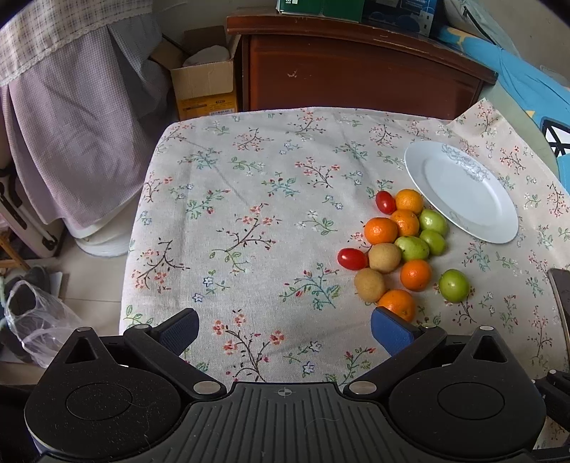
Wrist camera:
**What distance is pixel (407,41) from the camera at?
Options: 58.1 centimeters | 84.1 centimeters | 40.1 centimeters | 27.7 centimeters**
27.7 centimeters

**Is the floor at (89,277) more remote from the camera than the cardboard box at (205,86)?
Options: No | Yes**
Yes

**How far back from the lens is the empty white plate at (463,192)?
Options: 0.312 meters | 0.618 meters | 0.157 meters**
0.312 meters

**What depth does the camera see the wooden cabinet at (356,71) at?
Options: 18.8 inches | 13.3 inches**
13.3 inches

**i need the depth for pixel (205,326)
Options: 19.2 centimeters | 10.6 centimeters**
19.2 centimeters

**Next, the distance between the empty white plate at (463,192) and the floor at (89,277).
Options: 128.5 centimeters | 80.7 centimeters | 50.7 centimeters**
80.7 centimeters

